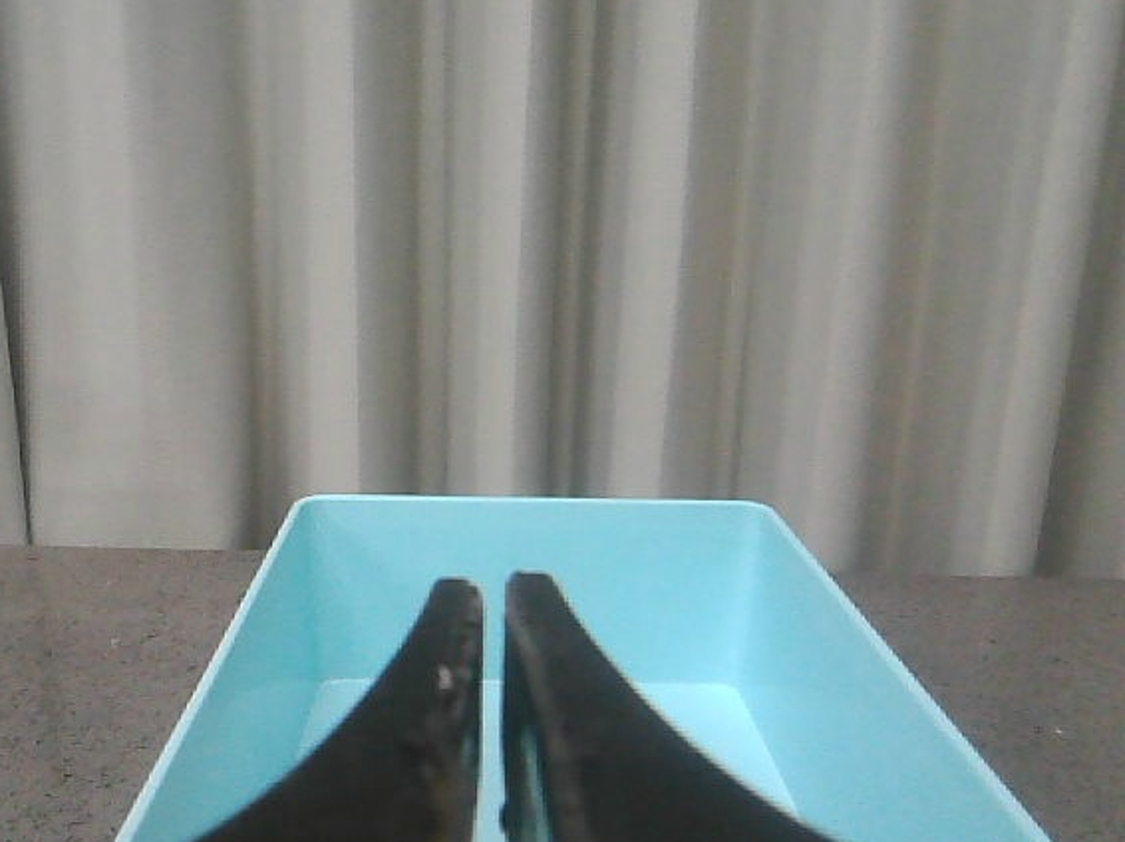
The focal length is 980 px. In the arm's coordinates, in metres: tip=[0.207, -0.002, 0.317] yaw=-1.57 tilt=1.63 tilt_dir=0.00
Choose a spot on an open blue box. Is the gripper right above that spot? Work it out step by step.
Open blue box: pixel (350, 572)
Going straight down, the gripper lands: below the picture
Error right in the picture: about -0.051 m
Error up in the picture: about 0.353 m
Picture right, in the arm's axes = (cos(yaw), sin(yaw)) = (cos(-1.57), sin(-1.57)) = (0.001, -1.000)
Picture up, in the arm's axes = (-sin(yaw), cos(yaw)) = (1.000, 0.001)
Move = error right * picture right + error up * picture up = -0.051 * (0.001, -1.000) + 0.353 * (1.000, 0.001) = (0.353, 0.051) m
Goal = tip + move = (0.207, -0.002) + (0.353, 0.051) = (0.560, 0.049) m
Length of the move = sqrt(0.353^2 + 0.051^2) = 0.357 m
Lined up (within 0.02 m)? 0.357 >= 0.02, so no
